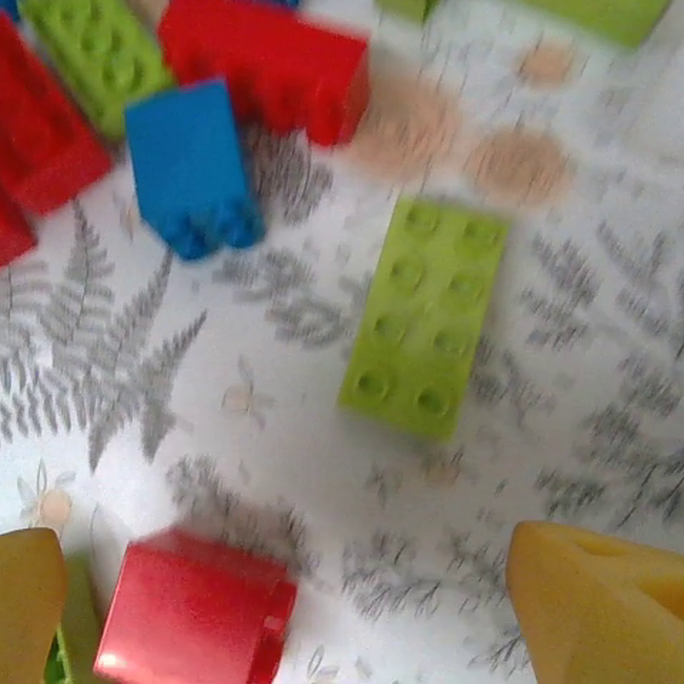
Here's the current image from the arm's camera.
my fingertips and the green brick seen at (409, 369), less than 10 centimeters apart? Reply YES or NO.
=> YES
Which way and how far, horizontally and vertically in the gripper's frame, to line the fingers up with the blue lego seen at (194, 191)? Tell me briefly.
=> Move 2.4 centimeters left and 4.4 centimeters up.
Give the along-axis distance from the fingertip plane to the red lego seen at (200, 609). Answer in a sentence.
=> Moving straight along its axis, the tool tip reaches the level of the red lego seen at (200, 609) after 2.5 centimeters.
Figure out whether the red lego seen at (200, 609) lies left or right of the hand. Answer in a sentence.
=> Aligning the TCP with the red lego seen at (200, 609) requires a shift to the left.
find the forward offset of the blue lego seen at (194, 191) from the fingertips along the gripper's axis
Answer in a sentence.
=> Along the tool axis, the blue lego seen at (194, 191) sits beyond the tool tip by 9.0 centimeters.
